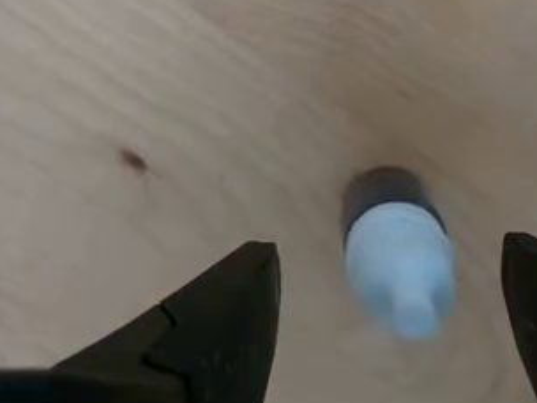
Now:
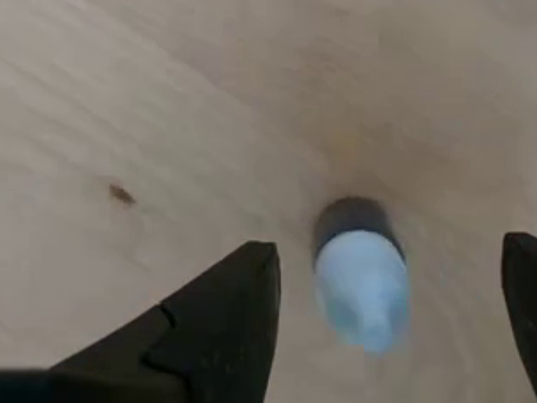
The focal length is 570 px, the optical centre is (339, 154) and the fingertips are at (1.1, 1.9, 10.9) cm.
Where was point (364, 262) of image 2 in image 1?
[400, 237]
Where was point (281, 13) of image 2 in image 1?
out of view
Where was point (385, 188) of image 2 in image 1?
[422, 156]
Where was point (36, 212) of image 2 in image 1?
[44, 179]
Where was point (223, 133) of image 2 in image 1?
[243, 93]
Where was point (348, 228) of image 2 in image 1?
[383, 201]
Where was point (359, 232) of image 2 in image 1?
[395, 204]
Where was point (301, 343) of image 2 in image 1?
[330, 326]
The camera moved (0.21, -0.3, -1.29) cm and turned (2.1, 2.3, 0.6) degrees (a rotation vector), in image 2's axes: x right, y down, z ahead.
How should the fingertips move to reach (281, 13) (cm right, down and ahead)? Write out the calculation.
In image 1: out of view, so can't triangulate
Depth by eye ≈ 12.8 cm
Right of the camera = (x - centre x) * depth / focal length = (281 - 339) * 12.8 / 570 = -1.3 cm
Down from the camera = (y - centre y) * depth / focal length = (13 - 154) * 12.8 / 570 = -3.2 cm
From the fingertips = (right, down, depth) - fingertips = (-1.3, -3.2, 12.8) - (1.1, 1.9, 10.9) = (-2.4, -5.1, 1.9) cm
Between the fingers? no
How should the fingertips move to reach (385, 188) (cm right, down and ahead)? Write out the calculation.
In image 1: (422, 156)
Lens distortion: small
Without the rotation = (422, 156) rotated by (-2.1, -2.3, -0.6) degrees = (399, 176)
Disparity in x = 399 - 385 = 14 px
Pixels from centre = 399 - 339 = 60 px
Depth = (focal length * move right - pixels from centre * move ahead) / disparity = (570 * 0.21 - 60 * (-1.29)) / 14 = (119.7 - (-77.4)) / 14 = 197.1 / 14 = 14.1 cm
Right of the camera = (x - centre x) * depth / focal length = (385 - 339) * 14.1 / 570 = 1.1 cm
Down from the camera = (y - centre y) * depth / focal length = (188 - 154) * 14.1 / 570 = 0.8 cm
From the fingertips = (right, down, depth) - fingertips = (1.1, 0.8, 14.1) - (1.1, 1.9, 10.9) = (0.0, -1.1, 3.2) cm
Between the fingers? no
